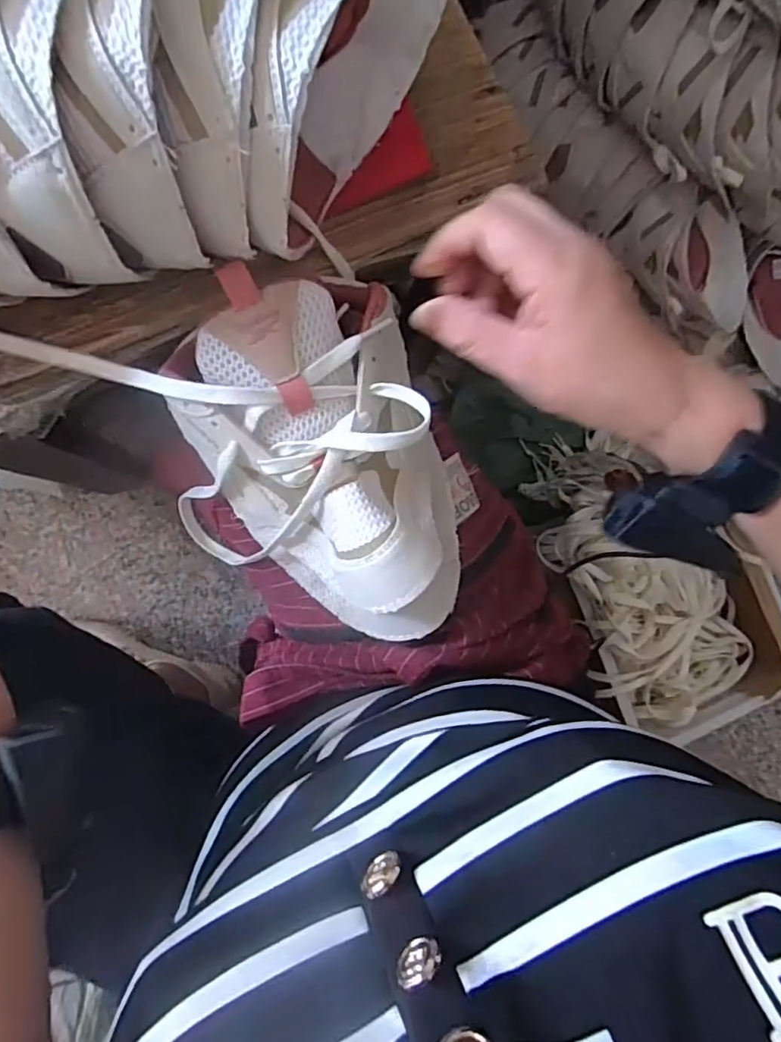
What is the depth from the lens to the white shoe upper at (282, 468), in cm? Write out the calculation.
Edges: (363, 288), (363, 634)
Physical size across the view ≈ 20.2 cm
Apparent size = 634 - 288 = 346 px
Focal length ≈ 610 px
Distance = focal length × physical size / apparent size = 610 × 20.2 / 346 = 35.6 cm
